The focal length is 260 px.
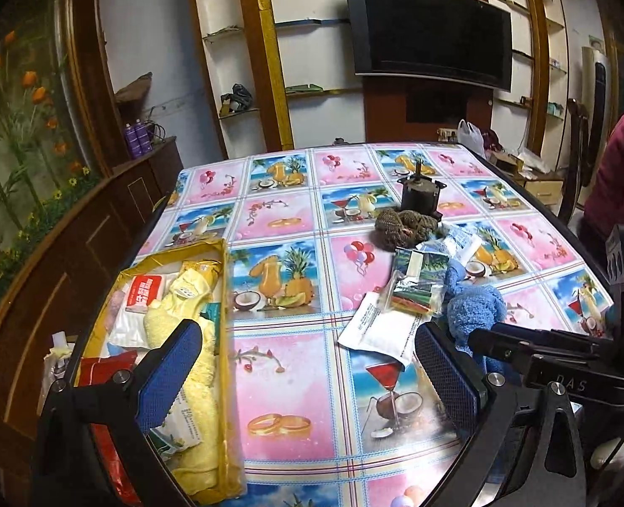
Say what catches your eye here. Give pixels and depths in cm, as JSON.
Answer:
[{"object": "black motor-like cylinder", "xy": [420, 189], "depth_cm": 32.9}, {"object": "yellow towel", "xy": [203, 406], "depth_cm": 16.5}, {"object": "gold box", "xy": [227, 357], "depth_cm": 19.1}]

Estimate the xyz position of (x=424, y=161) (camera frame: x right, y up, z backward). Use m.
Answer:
(0.261, 0.212, -0.532)

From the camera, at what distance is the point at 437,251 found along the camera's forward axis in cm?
28.9

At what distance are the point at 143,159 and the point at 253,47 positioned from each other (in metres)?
0.85

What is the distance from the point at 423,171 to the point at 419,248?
277 millimetres

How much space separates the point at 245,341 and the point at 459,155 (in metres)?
0.64

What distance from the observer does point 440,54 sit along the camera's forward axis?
1.07 metres

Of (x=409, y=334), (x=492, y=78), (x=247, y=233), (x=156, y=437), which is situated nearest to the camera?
(x=156, y=437)

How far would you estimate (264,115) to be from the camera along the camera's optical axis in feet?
4.36

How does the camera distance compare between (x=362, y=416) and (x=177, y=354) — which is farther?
(x=362, y=416)

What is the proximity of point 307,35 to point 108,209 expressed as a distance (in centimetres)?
142.7

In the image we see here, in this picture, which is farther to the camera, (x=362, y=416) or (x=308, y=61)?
(x=308, y=61)

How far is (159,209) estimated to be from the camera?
49.5 cm

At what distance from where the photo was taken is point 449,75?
115.4 cm

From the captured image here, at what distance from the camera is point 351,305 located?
267 millimetres

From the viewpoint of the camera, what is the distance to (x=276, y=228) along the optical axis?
1.274 feet

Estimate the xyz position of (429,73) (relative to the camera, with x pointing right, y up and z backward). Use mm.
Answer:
(707, 1075, -1156)

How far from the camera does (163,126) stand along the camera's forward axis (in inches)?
53.38
